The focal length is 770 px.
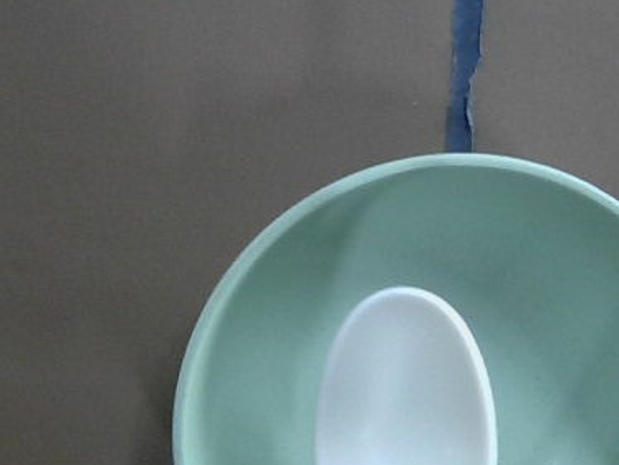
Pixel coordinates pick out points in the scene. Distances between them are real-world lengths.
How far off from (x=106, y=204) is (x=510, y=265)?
12.2cm

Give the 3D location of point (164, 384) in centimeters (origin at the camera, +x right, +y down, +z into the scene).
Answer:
(-4.5, 4.7, 24.1)

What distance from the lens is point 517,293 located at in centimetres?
22.4

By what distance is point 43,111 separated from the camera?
0.775ft

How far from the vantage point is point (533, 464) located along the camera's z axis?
22.6 centimetres

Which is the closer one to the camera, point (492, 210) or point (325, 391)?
point (325, 391)

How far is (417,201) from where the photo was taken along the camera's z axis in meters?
0.211

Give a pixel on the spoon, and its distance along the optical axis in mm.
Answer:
(406, 422), 161 mm

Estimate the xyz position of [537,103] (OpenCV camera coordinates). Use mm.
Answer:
(70, -40, 234)

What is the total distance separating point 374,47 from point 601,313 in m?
0.103

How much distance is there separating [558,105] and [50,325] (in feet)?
0.558

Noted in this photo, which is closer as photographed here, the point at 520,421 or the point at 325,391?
the point at 325,391

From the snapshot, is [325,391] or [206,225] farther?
[206,225]

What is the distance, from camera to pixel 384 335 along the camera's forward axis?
169mm

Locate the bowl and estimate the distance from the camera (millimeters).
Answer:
(609,346), 213 millimeters

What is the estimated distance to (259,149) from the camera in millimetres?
236

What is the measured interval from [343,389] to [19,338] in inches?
4.75

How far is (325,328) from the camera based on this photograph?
22.4 centimetres

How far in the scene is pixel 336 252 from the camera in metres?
0.217
